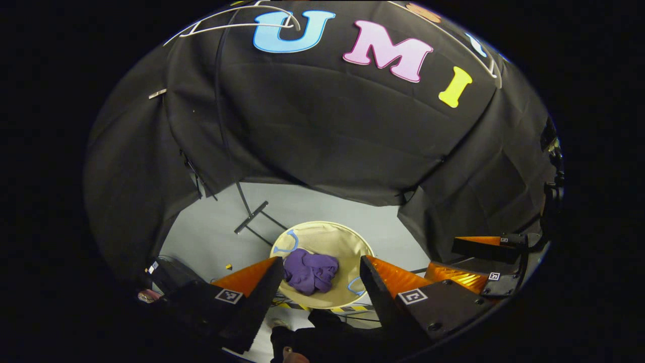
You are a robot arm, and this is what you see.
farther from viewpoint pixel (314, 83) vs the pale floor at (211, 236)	The pale floor at (211, 236)
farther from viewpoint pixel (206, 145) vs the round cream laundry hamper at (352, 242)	Pixel (206, 145)
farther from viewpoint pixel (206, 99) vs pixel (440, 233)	Pixel (440, 233)
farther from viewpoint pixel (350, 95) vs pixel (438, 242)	Pixel (438, 242)
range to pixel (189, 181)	90.3 cm
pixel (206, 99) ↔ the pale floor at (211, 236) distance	92.4 cm
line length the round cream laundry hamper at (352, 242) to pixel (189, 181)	118.5 cm
